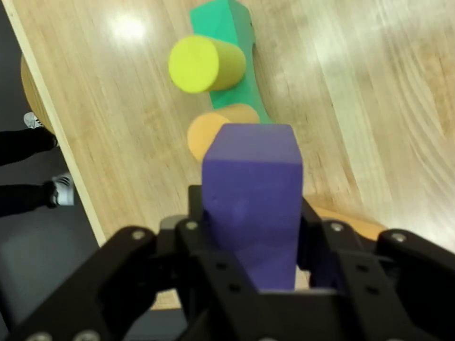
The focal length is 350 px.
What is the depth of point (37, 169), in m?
2.00
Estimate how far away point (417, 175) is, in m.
0.33
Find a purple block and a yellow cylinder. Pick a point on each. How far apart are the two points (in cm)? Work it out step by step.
Purple block: at (253, 164), depth: about 13.4 cm
Yellow cylinder: at (206, 60), depth: about 23.5 cm
Gap across the image: about 7.3 cm
Depth gap = 23.5 - 13.4 = 10.1 cm
Straight-line distance = sqrt(gap across the image^2 + depth gap^2) = sqrt(7.3^2 + 10.1^2) = 12.5 cm
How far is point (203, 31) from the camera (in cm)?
30.6
